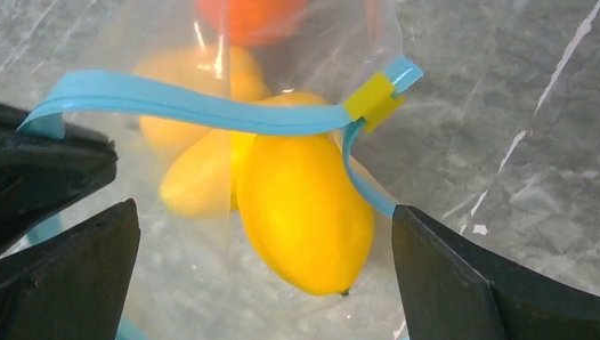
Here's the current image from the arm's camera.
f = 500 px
**Question:** Depth to the yellow fruit @ column 300, row 195, please. Tell me briefly.
**Answer:** 22.7 cm from the camera.

**Question:** Depth to the spot at pixel column 421, row 88, please. Tell me briefly.
**Answer:** 31.3 cm from the camera.

**Question:** Depth to the spot at pixel column 512, row 65, please. Tell me briefly.
**Answer:** 29.2 cm from the camera.

**Question:** Depth to the spot at pixel column 180, row 257, please. Tell me briefly.
**Answer:** 38.5 cm from the camera.

**Question:** Depth to the spot at pixel column 338, row 268, please. Tell me briefly.
**Answer:** 23.6 cm from the camera.

**Question:** Depth to the spot at pixel column 99, row 265, please. Tell me briefly.
**Answer:** 11.6 cm from the camera.

**Question:** How much distance separates the camera from the spot at pixel column 266, row 276? Tell me briefly.
**Answer:** Looks like 35.6 cm.

